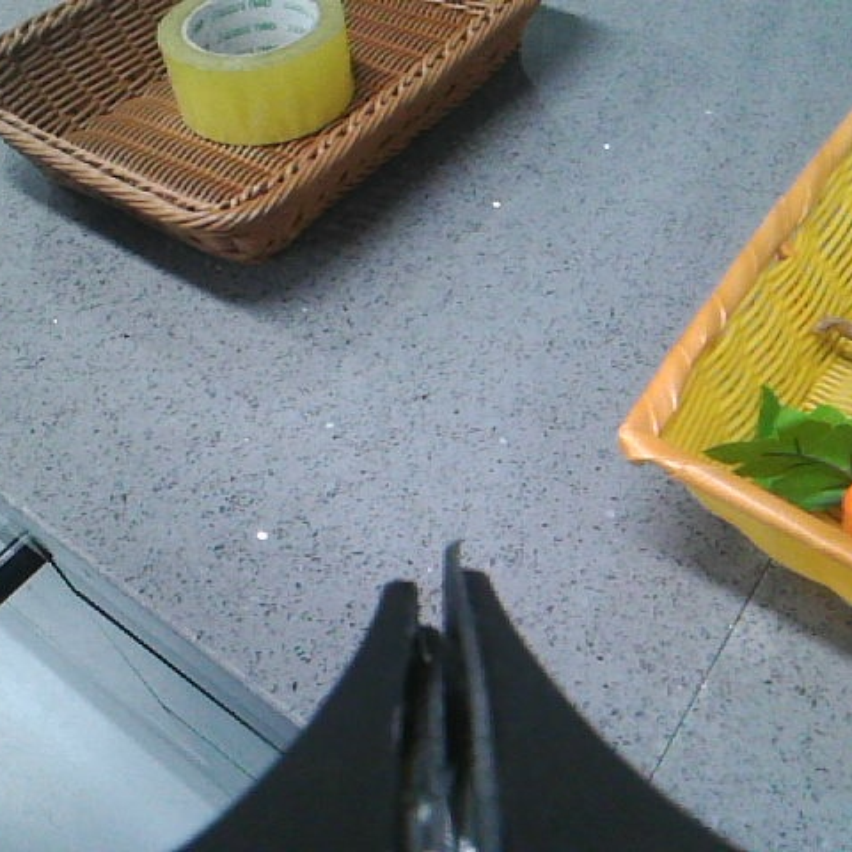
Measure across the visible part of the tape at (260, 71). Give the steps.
Physical span: about 10.5 cm
Edge pixels: (169, 72), (350, 72)
Span in pixels = 350 - 169 = 181 px
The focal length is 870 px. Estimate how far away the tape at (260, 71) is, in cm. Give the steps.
Depth = focal length * physical span / span in pixels = 870 * 10.5 / 181 = 50.5 cm
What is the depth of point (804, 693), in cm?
31.5
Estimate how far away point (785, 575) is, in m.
0.344
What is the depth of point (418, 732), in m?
0.083
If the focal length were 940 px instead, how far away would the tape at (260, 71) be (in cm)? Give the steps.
Depth = focal length * physical span / span in pixels = 940 * 10.5 / 181 = 54.5 cm
